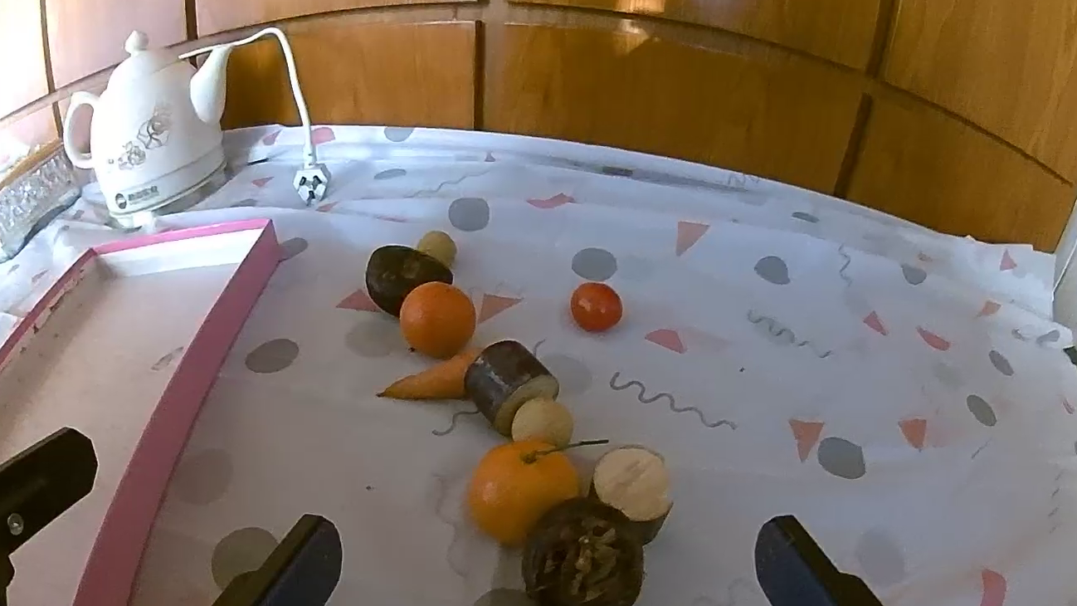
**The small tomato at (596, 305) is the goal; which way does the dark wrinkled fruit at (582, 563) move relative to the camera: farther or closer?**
farther

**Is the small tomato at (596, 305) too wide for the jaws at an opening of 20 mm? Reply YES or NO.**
YES.

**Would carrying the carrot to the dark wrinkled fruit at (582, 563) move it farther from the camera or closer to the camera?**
closer

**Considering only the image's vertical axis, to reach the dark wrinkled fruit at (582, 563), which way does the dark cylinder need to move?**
down

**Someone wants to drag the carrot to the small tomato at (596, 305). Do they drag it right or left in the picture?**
right

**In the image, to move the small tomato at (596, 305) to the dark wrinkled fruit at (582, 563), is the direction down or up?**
down

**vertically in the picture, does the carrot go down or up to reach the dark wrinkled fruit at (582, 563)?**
down

